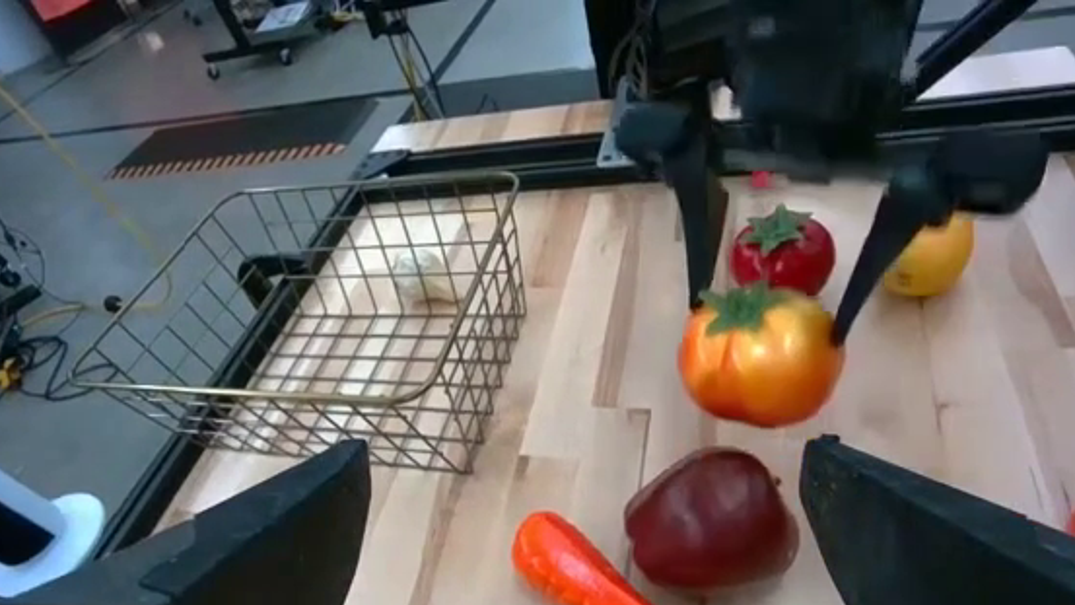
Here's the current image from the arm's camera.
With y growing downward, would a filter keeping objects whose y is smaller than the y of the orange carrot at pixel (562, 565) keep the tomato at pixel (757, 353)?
yes

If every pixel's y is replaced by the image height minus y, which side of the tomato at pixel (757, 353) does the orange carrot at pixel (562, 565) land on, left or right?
left

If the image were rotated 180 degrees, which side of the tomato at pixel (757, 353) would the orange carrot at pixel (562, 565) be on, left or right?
right

